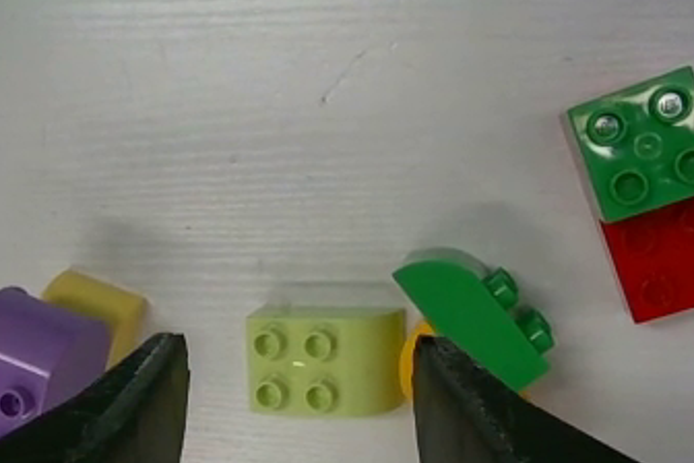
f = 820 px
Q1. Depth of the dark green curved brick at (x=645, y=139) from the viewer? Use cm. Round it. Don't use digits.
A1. Twenty centimetres.

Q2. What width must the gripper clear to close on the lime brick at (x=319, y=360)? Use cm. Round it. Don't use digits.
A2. Three centimetres.

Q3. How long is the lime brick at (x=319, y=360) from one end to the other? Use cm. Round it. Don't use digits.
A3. Five centimetres.

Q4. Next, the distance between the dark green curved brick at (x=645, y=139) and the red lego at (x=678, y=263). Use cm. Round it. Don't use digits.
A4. Four centimetres.

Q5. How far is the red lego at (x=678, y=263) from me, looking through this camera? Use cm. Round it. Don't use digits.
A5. Twenty-two centimetres.

